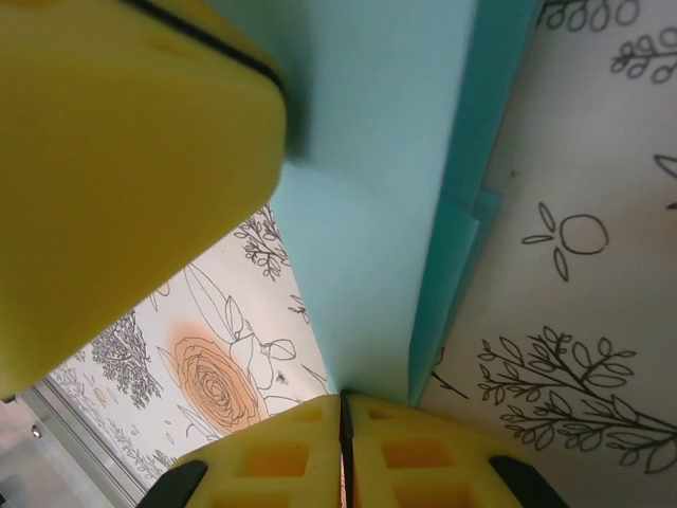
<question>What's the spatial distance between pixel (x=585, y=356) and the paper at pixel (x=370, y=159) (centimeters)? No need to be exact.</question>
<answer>approximately 4 centimeters</answer>
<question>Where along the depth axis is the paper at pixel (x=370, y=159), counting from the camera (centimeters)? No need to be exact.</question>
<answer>approximately 6 centimeters</answer>
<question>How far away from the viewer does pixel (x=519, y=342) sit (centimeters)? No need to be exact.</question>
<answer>approximately 6 centimeters</answer>
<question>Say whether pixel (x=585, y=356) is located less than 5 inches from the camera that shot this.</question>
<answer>yep</answer>
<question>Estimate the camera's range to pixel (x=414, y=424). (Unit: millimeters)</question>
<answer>approximately 73 millimeters</answer>
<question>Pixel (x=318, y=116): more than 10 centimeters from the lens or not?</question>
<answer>nope</answer>
